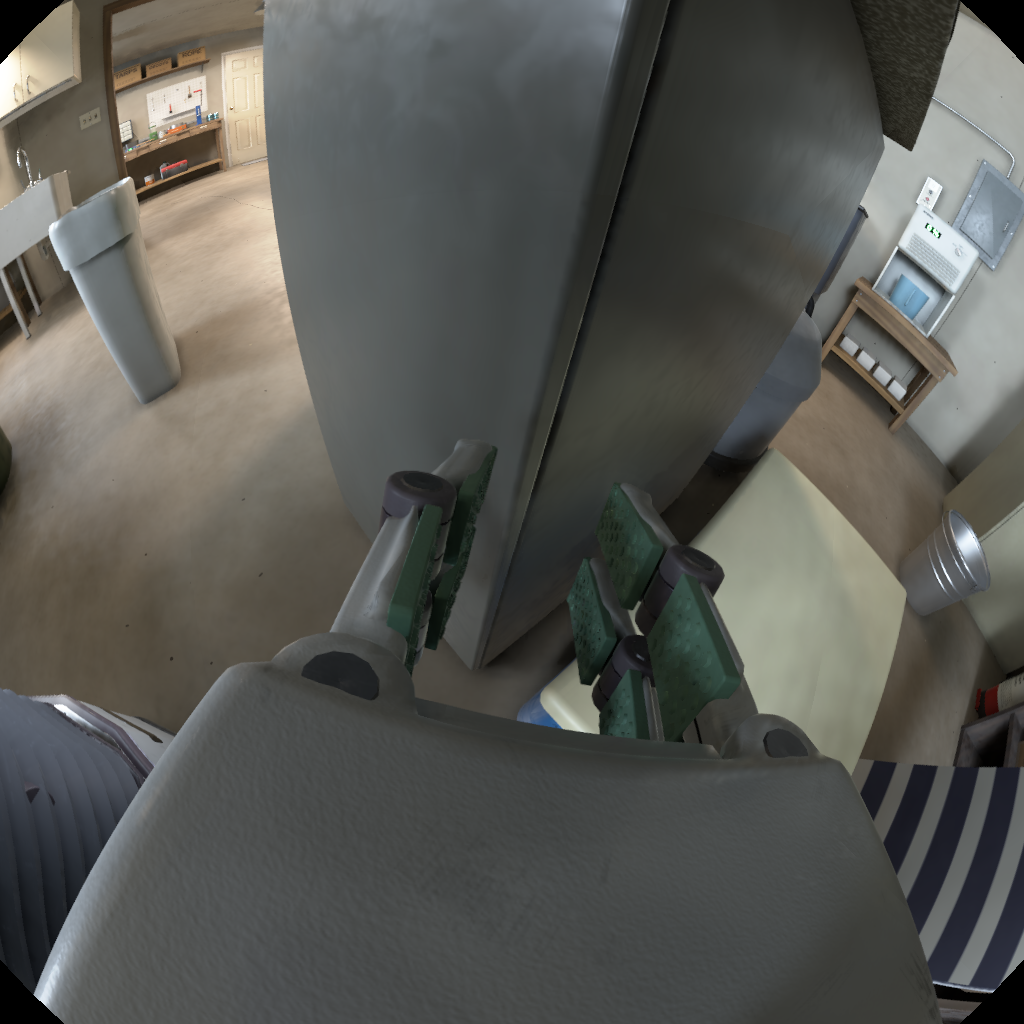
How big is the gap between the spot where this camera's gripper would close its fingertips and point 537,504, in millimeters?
116

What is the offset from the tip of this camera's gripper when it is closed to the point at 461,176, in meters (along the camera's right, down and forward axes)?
(-0.026, -0.137, -0.013)

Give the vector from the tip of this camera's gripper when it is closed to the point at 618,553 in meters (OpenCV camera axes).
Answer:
(0.023, -0.001, -0.015)

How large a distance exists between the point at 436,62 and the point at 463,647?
571 millimetres

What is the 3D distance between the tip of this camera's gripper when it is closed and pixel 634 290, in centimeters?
10.9

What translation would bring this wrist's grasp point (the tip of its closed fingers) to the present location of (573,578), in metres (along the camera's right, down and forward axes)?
(0.083, 0.085, 0.463)

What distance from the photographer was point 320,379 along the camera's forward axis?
0.418m

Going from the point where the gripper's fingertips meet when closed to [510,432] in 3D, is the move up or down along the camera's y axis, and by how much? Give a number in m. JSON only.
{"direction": "up", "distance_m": 0.049}

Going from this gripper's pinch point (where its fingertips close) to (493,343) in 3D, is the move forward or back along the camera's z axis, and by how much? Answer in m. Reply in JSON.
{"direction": "forward", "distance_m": 0.030}

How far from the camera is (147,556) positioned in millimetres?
625

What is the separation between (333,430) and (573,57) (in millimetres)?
493

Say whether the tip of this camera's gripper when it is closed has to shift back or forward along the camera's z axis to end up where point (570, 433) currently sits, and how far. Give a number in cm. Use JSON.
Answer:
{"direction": "forward", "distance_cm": 7.2}

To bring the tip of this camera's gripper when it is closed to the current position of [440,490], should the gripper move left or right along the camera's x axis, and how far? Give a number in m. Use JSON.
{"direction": "left", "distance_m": 0.023}

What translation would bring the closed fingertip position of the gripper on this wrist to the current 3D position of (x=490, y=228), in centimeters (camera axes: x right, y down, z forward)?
(-1.5, -11.4, -0.6)

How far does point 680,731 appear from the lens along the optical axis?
60mm

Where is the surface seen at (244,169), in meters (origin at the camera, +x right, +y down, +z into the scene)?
(-3.547, -4.541, 3.228)

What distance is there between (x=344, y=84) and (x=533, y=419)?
21.9 cm

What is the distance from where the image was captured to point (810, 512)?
1.644ft

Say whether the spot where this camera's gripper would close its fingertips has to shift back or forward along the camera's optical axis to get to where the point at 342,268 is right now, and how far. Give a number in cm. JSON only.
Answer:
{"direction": "forward", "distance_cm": 10.2}

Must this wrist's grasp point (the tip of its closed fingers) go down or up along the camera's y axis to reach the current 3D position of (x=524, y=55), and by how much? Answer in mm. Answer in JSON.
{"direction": "up", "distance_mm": 148}
